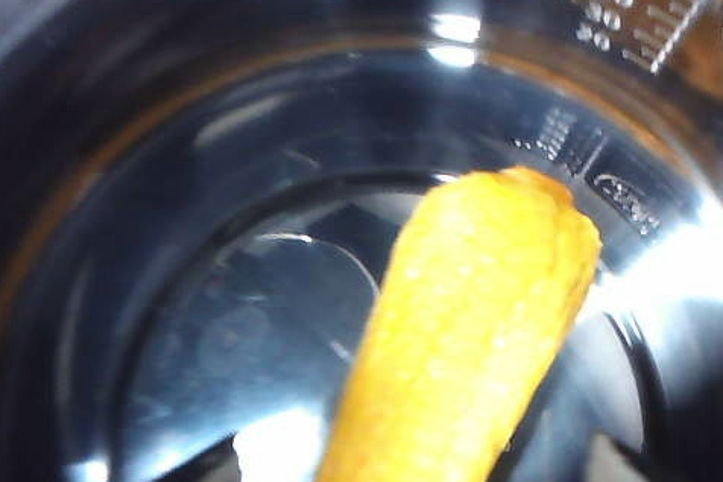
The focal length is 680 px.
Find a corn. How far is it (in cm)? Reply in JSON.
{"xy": [430, 440], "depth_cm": 12.2}
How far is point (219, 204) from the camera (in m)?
0.17
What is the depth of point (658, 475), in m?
0.11
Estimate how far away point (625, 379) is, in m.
0.17
